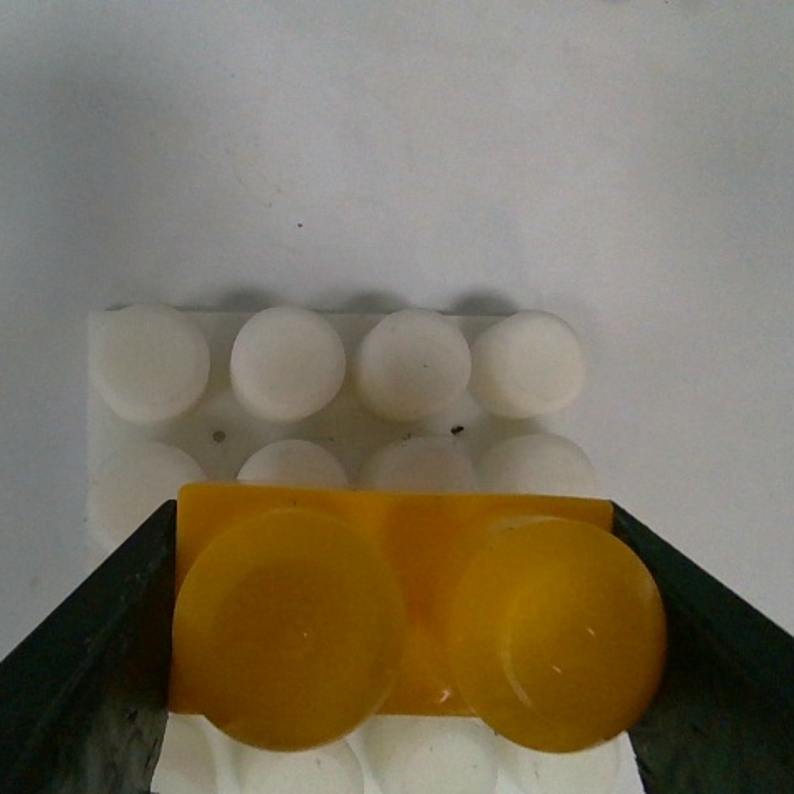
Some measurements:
Give an estimate of the overall length of the yellow block. Answer: 56 millimetres
In the real world, how wide is the yellow block? Answer: 28 millimetres
